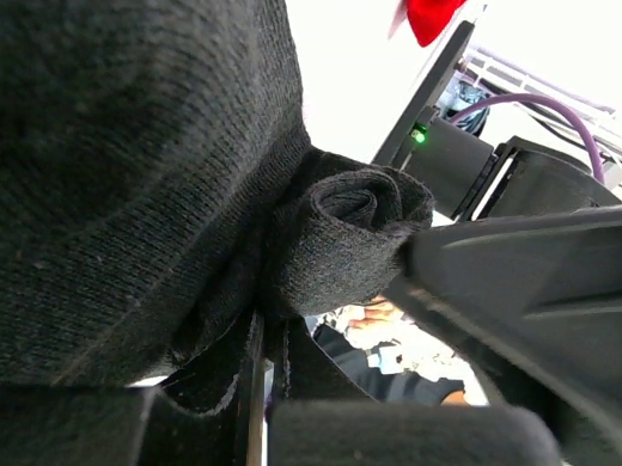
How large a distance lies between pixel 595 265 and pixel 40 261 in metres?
0.126

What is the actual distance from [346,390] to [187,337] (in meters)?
0.059

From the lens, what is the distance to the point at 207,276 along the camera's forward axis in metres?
0.122

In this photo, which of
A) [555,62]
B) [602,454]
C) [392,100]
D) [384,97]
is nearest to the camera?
[602,454]

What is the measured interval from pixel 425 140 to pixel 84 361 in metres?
0.303

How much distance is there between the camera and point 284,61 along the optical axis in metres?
0.099

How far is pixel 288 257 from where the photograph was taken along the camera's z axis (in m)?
0.116

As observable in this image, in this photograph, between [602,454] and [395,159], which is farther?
[395,159]

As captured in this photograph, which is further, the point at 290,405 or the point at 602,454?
the point at 602,454

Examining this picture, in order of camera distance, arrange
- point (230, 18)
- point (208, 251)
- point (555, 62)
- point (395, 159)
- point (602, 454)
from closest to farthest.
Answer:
point (230, 18), point (208, 251), point (602, 454), point (395, 159), point (555, 62)

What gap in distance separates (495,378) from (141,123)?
0.173 meters

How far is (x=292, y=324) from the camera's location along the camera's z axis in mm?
116

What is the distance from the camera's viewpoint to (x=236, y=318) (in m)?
0.126

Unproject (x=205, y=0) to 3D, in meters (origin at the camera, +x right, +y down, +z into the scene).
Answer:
(-0.014, -0.030, 0.061)

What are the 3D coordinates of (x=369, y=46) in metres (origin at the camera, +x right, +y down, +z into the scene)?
(0.021, -0.067, 0.172)

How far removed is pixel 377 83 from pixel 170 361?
0.508ft

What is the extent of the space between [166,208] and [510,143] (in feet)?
1.014

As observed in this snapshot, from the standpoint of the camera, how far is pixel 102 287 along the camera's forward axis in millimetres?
77

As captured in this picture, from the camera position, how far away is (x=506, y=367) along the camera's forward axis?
0.186 meters

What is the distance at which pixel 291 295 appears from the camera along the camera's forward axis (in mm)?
119

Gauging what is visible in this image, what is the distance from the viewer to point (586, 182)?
0.306 metres

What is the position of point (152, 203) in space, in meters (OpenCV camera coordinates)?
(-0.027, -0.005, 0.079)

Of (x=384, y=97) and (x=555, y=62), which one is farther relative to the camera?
(x=555, y=62)
